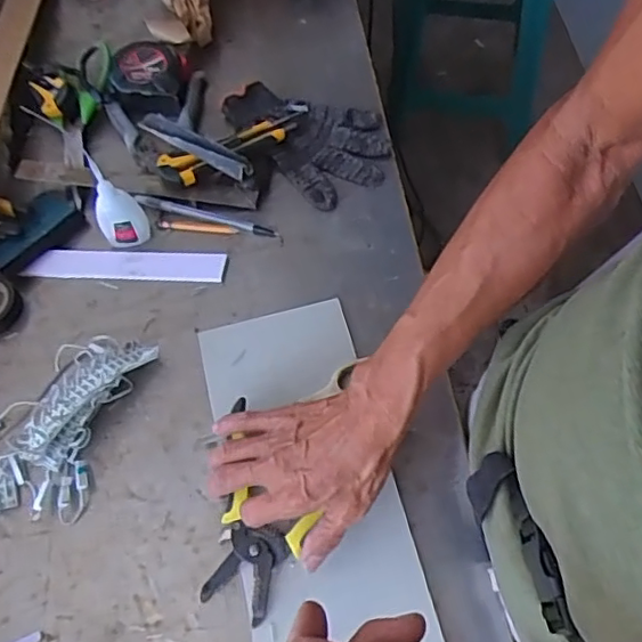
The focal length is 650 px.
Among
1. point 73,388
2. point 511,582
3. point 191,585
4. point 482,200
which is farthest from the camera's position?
point 73,388

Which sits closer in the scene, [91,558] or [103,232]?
[91,558]

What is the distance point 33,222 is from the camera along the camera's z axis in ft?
2.211

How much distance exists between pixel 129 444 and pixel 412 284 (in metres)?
0.302

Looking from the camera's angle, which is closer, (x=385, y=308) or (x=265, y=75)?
(x=385, y=308)

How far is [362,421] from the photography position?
44.8cm

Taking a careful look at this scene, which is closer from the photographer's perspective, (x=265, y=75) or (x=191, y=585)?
(x=191, y=585)

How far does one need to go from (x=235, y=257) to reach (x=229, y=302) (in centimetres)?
5.2

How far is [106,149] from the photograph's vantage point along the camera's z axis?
28.38 inches

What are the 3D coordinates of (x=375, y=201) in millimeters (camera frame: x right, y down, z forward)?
(58, -126, 676)

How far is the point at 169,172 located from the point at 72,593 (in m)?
0.403

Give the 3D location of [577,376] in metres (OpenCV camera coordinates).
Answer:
(0.136, 0.030, 0.336)

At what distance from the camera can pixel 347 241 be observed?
25.81 inches

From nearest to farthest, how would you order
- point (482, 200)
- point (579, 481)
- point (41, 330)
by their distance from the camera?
point (579, 481) → point (482, 200) → point (41, 330)

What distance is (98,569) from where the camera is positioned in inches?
20.76

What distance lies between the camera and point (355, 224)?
2.184ft

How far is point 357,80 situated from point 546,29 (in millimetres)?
943

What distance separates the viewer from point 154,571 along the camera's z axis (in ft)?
1.719

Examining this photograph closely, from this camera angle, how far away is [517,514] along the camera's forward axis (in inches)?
14.82

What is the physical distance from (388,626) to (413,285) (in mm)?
390

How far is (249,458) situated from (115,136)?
0.432 metres

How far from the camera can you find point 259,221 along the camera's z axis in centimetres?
67.4

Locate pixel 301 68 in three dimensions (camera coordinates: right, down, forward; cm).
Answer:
(-2.2, -29.6, 75.7)
